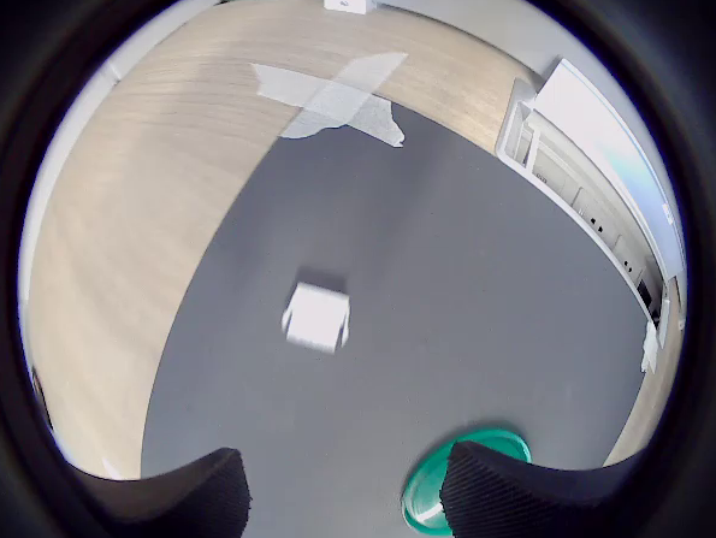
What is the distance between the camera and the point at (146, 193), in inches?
6.7 inches.
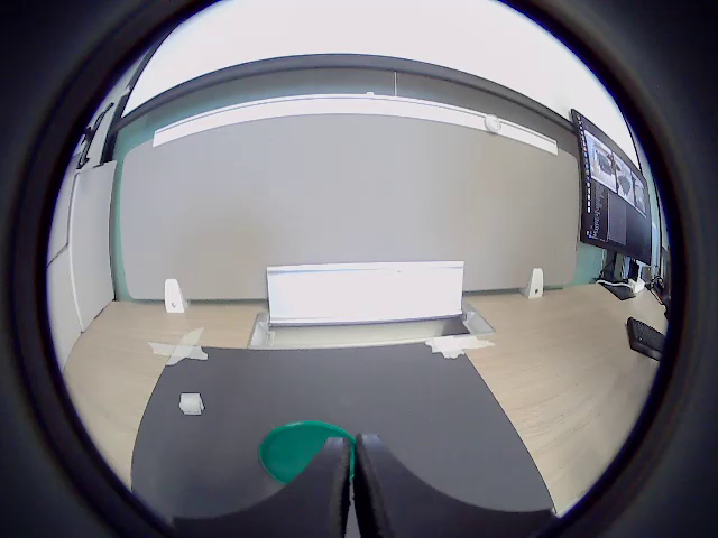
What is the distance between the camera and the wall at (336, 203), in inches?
18.3 inches.
